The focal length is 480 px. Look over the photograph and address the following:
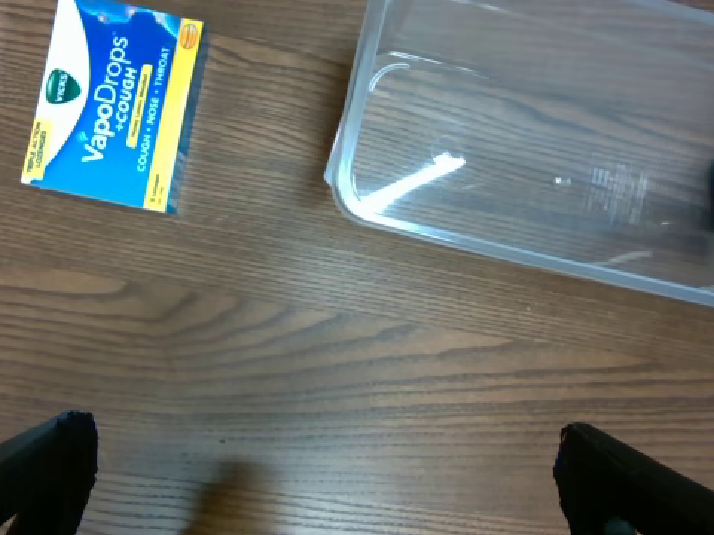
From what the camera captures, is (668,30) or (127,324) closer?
(127,324)

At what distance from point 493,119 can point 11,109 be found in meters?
0.30

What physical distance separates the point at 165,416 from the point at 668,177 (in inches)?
14.78

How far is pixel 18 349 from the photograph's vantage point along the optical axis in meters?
0.28

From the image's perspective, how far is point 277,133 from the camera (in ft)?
1.00

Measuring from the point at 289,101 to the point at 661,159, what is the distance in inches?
10.20

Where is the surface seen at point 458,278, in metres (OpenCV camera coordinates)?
(0.067, 0.007, 0.326)

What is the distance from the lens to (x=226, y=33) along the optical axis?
29.7 centimetres

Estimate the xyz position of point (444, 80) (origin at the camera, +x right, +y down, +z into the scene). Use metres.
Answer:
(0.056, -0.122, 0.321)

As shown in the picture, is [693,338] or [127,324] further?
[693,338]

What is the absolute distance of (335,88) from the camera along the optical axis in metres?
0.31

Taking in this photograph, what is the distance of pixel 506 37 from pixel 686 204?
0.17 meters

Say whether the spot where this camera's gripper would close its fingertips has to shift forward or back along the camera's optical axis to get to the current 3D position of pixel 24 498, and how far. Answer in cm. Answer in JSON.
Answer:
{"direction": "back", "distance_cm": 2.4}

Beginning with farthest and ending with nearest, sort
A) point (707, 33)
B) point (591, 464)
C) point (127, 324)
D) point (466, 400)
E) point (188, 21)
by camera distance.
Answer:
point (707, 33), point (466, 400), point (127, 324), point (188, 21), point (591, 464)

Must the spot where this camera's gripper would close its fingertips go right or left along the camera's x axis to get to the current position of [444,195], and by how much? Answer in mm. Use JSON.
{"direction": "right", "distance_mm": 64}

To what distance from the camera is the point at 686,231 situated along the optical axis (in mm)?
352

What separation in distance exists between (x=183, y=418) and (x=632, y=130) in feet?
1.17

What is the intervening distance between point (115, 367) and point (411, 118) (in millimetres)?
246

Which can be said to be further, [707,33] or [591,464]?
[707,33]

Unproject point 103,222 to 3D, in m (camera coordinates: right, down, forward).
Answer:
(-0.157, -0.028, 0.287)

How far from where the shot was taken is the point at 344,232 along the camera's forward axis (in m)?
0.31

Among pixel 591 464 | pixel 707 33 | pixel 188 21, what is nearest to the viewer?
pixel 591 464

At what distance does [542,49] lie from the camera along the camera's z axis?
33.1cm

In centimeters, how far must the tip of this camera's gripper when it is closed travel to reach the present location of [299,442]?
23.2

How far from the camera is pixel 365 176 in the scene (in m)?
0.31

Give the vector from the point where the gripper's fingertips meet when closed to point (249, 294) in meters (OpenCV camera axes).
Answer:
(-0.061, -0.016, 0.208)

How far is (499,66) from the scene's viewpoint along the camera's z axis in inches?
12.86
